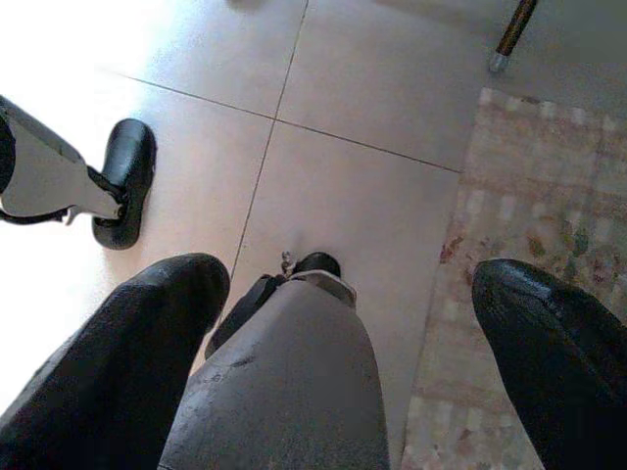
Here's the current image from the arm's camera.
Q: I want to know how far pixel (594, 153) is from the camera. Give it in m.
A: 0.605 metres.
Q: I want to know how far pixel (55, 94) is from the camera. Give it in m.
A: 0.585 metres.
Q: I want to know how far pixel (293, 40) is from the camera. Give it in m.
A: 0.584 metres.
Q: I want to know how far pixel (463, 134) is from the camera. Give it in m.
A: 0.600 metres.
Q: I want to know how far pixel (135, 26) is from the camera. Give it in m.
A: 0.582 metres.
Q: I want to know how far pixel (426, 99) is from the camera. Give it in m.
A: 0.595 metres.
